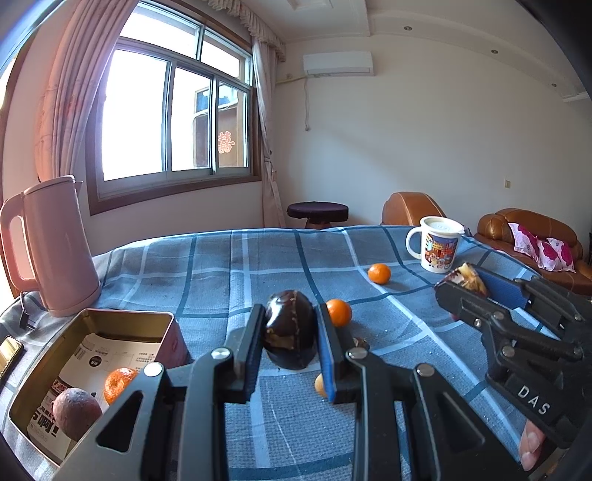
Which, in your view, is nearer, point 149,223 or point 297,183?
point 149,223

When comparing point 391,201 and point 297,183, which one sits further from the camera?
point 297,183

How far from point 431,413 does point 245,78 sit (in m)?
2.739

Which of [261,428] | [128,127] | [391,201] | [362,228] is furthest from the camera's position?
[391,201]

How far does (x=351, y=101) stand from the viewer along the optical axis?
6.595ft

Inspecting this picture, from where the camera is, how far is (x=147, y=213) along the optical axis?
3.649 ft

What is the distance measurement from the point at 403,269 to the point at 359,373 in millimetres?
391

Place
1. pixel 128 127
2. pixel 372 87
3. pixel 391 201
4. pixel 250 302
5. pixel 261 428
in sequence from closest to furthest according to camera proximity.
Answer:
pixel 261 428 → pixel 250 302 → pixel 128 127 → pixel 391 201 → pixel 372 87

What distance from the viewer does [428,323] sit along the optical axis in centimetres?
23.7

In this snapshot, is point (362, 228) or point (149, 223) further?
point (149, 223)

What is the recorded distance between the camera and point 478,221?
6.268ft

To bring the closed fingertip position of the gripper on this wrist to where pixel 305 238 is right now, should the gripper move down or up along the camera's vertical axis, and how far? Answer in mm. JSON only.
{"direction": "up", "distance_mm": 64}

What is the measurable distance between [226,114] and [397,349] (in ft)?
7.354

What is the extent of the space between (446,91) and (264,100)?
2.070 metres

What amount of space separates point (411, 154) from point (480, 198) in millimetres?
1002

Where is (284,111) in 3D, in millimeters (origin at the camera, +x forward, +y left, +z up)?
(2281, 59, 1660)

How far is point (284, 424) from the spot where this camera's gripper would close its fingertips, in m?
0.100

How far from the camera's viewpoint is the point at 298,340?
96 mm

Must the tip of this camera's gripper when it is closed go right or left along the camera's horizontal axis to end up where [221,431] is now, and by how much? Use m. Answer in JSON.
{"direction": "left", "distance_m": 0.019}

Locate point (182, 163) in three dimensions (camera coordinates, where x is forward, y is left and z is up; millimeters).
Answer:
(1436, 786, 660)

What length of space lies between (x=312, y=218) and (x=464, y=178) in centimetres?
184.1

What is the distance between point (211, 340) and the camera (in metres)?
0.237

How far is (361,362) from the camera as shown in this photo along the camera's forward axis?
0.235 ft

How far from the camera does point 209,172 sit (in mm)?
1705

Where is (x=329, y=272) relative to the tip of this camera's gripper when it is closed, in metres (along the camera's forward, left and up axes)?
(0.263, -0.071, 0.000)

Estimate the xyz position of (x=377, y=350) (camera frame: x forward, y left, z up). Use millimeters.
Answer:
(215, -96, -106)

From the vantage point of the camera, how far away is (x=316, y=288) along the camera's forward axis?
35.0cm
